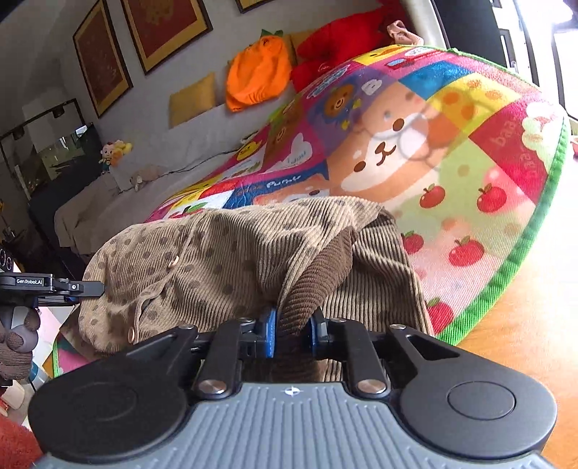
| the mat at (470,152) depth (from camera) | 0.219 meters. |
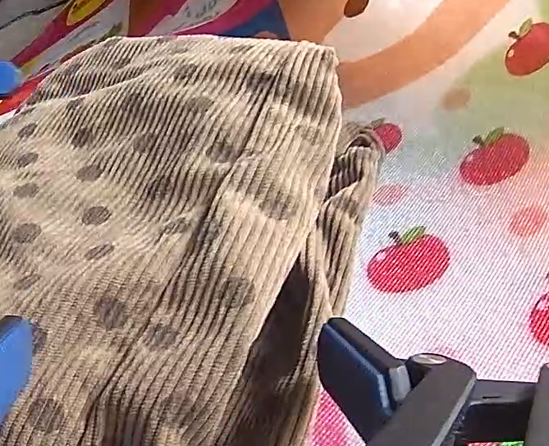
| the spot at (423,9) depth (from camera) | 0.326 meters. |
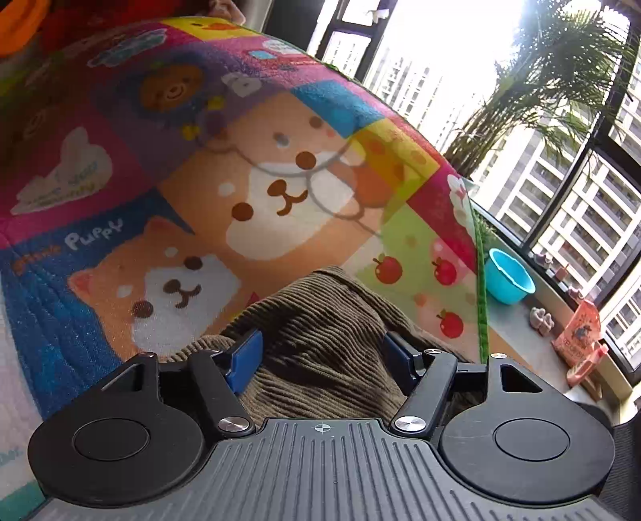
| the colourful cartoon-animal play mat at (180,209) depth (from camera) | 0.272 meters. |
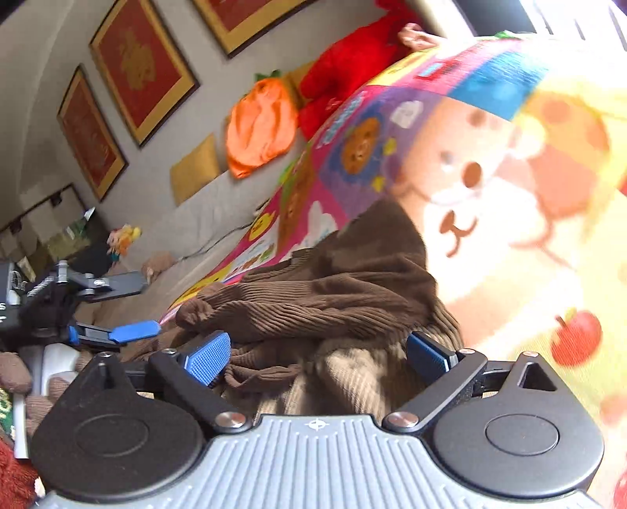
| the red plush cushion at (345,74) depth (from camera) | 0.704 meters. |
